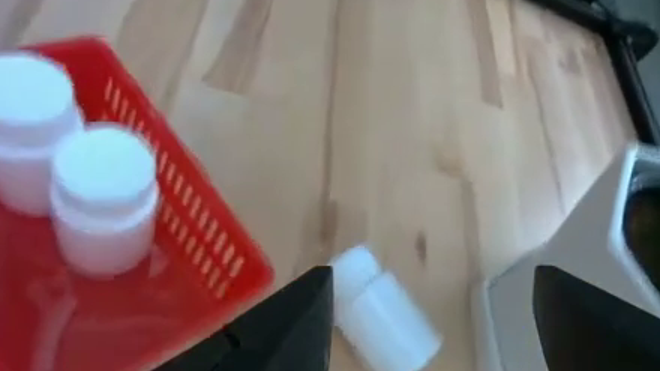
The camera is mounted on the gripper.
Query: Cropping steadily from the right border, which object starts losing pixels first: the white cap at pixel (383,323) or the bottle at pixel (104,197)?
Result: The white cap
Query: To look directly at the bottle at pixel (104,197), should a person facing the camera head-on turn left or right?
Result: Right
